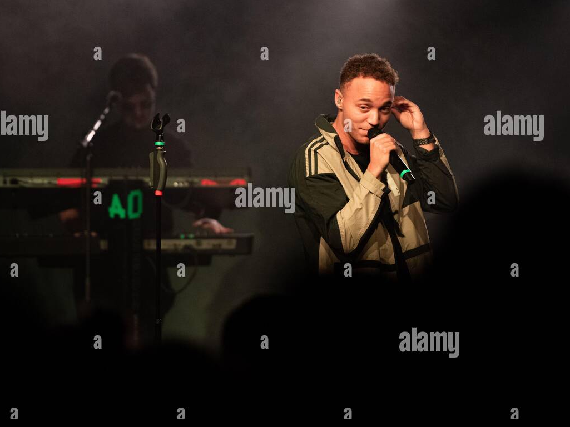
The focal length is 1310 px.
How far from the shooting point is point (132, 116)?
700cm

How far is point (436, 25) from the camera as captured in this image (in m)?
7.07

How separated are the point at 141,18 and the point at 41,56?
568 millimetres

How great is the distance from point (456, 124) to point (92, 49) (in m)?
1.99

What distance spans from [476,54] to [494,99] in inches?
10.2

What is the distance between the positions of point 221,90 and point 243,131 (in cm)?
25

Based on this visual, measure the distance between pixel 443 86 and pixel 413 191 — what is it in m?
0.61

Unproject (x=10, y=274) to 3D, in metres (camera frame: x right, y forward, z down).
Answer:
(-1.46, 6.94, 0.32)

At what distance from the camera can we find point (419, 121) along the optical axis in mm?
6808

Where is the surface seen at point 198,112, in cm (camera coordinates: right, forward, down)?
(-46, 700, -54)

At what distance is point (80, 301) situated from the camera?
22.7 ft

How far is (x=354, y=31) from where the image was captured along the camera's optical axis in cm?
707

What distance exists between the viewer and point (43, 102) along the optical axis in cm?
696

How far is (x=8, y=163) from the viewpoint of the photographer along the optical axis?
6.93m

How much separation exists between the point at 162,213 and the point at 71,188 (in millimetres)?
508

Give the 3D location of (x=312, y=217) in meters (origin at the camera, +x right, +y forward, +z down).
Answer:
(0.14, 6.79, 0.02)

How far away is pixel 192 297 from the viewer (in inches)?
274

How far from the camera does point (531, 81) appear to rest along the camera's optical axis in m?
7.09
